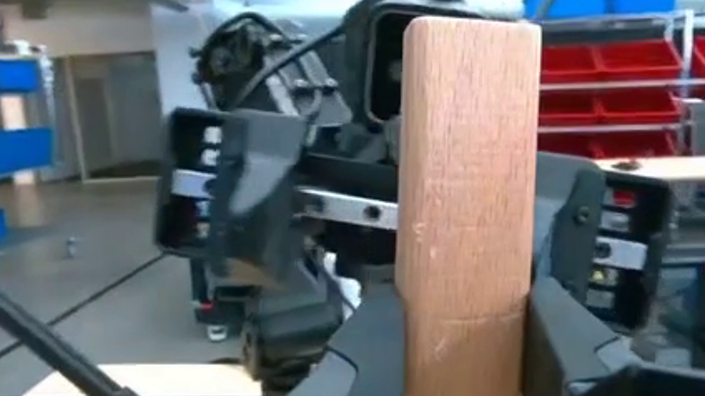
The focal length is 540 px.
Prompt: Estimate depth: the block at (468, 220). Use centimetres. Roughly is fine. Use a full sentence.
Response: Relative to the camera, the block at (468, 220) sits at a depth of 10 centimetres.

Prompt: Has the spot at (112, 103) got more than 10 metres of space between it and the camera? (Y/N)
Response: N.

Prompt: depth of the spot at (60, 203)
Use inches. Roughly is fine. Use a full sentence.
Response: The camera sees the spot at (60, 203) at a depth of 205 inches.

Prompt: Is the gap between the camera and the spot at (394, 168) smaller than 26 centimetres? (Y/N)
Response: Y.

